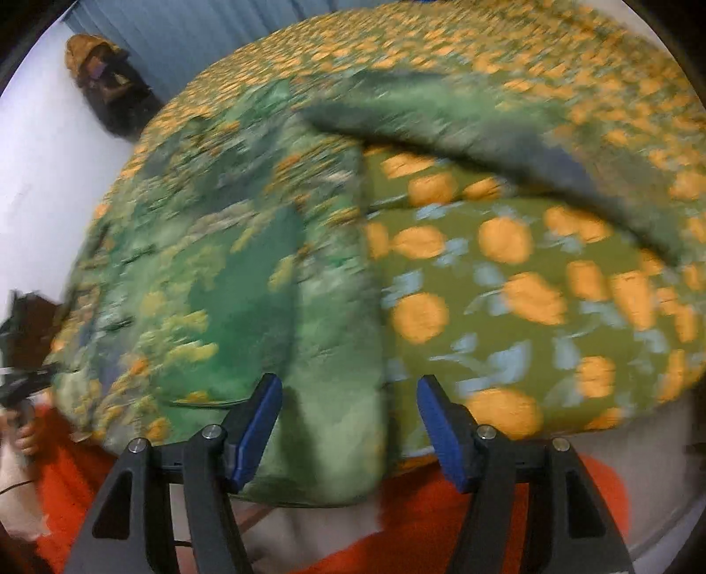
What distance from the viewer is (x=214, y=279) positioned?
0.608ft

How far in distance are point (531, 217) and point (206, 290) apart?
0.25 meters

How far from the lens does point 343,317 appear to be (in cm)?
14.0

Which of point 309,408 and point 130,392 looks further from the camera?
point 130,392

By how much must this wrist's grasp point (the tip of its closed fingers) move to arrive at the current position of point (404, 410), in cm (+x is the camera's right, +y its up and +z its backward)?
(3.0, -2.0, -0.6)

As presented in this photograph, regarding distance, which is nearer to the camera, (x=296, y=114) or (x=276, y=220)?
(x=276, y=220)

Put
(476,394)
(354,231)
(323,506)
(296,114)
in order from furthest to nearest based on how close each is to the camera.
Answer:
1. (296,114)
2. (354,231)
3. (476,394)
4. (323,506)

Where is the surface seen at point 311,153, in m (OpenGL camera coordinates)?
(-0.031, 0.136, -0.215)

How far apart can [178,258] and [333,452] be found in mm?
216

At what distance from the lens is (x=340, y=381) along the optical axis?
0.415 feet

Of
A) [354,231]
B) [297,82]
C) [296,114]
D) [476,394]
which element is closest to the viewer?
[476,394]

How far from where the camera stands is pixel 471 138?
0.17 meters

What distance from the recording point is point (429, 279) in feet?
0.54

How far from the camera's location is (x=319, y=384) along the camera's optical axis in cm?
12.8

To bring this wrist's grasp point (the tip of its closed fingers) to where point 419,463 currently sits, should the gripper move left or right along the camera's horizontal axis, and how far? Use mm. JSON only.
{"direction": "right", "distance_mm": 38}

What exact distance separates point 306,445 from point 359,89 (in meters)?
0.34

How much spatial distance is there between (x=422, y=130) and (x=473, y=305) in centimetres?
15.0

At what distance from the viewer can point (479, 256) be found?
161mm

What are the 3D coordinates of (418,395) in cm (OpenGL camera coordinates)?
(3.1, -3.9, -11.0)

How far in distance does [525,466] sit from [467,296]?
110 millimetres

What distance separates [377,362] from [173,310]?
0.17m

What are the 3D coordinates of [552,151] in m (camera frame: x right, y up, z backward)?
(0.165, 0.123, -0.142)

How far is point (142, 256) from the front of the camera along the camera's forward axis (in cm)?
25.9

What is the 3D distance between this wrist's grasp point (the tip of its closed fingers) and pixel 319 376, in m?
0.01

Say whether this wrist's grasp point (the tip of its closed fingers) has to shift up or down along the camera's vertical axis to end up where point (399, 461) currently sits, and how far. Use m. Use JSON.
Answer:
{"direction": "down", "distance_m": 0.046}

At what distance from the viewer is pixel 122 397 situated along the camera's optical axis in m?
0.18
